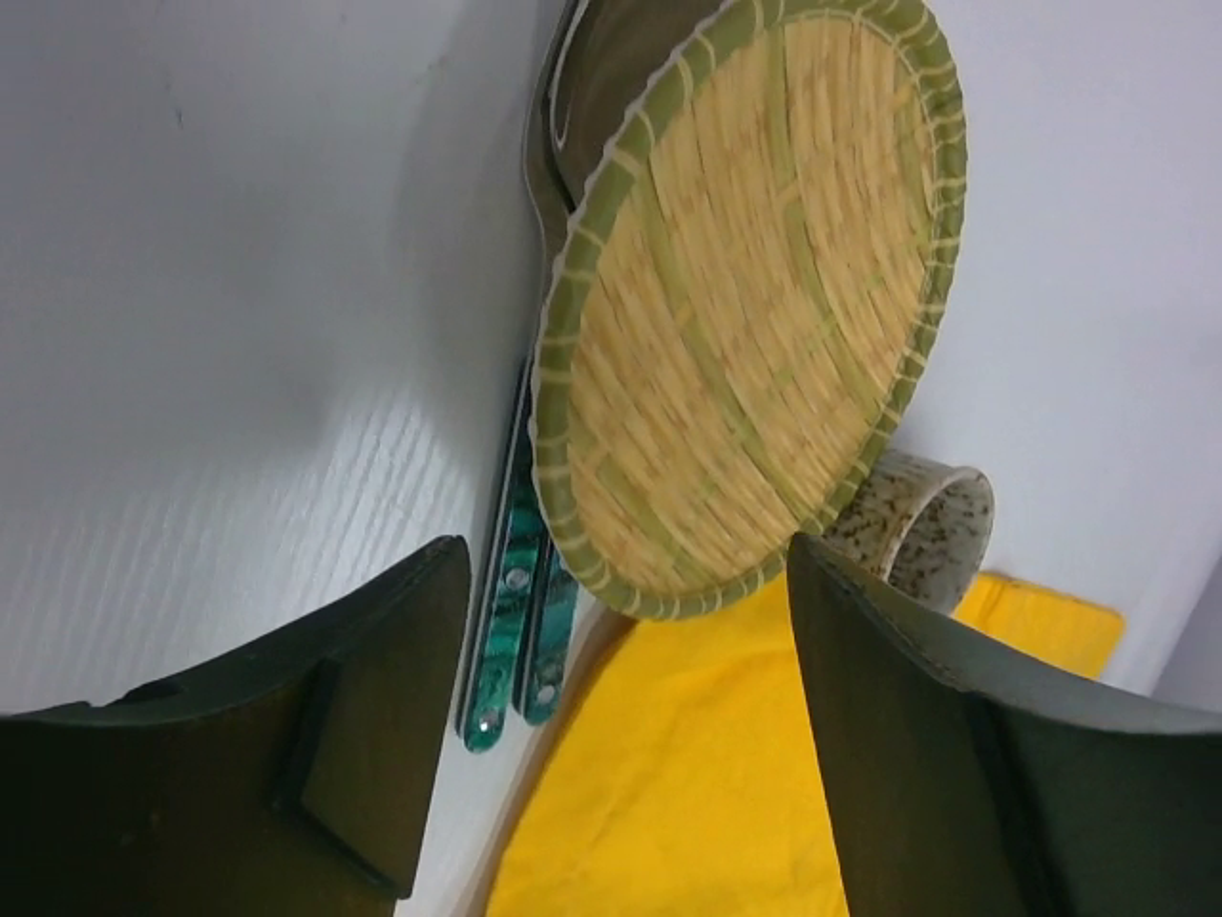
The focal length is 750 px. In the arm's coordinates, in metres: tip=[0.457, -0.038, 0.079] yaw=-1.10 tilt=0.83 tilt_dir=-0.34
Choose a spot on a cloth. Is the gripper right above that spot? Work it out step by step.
Cloth: pixel (676, 803)
Spot straight below the gripper: (558, 516)
Error right in the picture ≈ 0.072 m
Error up in the picture ≈ -0.154 m
Picture right, in the arm's axes = (cos(yaw), sin(yaw)) = (cos(-1.10), sin(-1.10)) = (0.454, -0.891)
Picture up, in the arm's axes = (-sin(yaw), cos(yaw)) = (0.891, 0.454)
Move = error right · picture right + error up · picture up = 0.072 · (0.454, -0.891) + (-0.154) · (0.891, 0.454) = (-0.105, -0.134) m
New position = tip + move = (0.457, -0.038) + (-0.105, -0.134) = (0.352, -0.172) m
Length of the move = √((-0.105)² + (-0.134)²) = 0.170 m
Lined up (within 0.02 m)? 0.170 ≥ 0.02, so no
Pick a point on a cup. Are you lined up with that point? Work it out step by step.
Cup: pixel (923, 558)
Spot straight below the gripper: (558, 516)
Error right in the picture ≈ 0.192 m
Error up in the picture ≈ -0.079 m
Picture right, in the arm's axes = (cos(yaw), sin(yaw)) = (cos(-1.10), sin(-1.10)) = (0.454, -0.891)
Picture up, in the arm's axes = (-sin(yaw), cos(yaw)) = (0.891, 0.454)
Move = error right · picture right + error up · picture up = 0.192 · (0.454, -0.891) + (-0.079) · (0.891, 0.454) = (0.017, -0.207) m
New position = tip + move = (0.457, -0.038) + (0.017, -0.207) = (0.474, -0.245) m
Length of the move = √(0.017² + (-0.207)²) = 0.208 m
Lined up (within 0.02 m)? 0.208 ≥ 0.02, so no
